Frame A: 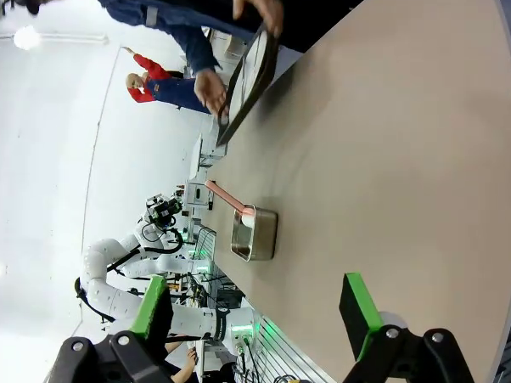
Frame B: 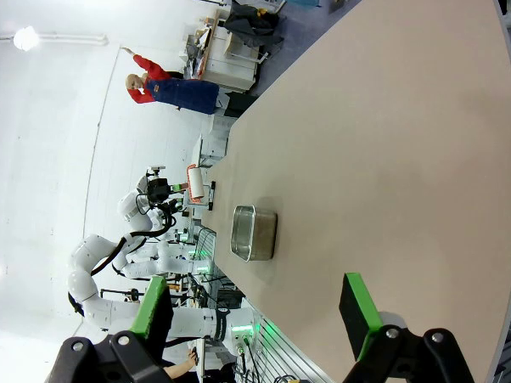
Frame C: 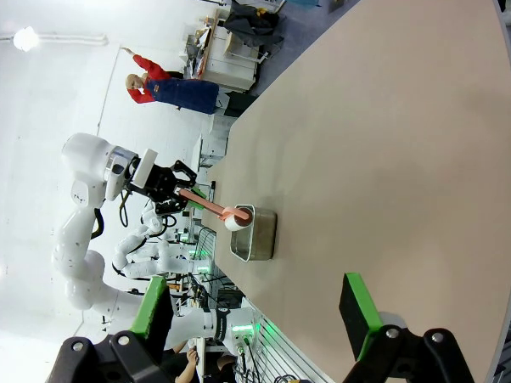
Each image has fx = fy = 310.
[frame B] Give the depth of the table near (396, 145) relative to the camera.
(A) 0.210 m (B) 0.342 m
B
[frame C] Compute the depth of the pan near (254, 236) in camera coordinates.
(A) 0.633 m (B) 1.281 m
A
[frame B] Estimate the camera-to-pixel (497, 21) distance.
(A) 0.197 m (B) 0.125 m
A
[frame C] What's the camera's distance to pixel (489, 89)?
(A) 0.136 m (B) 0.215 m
B
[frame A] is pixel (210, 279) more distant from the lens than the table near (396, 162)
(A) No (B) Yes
B
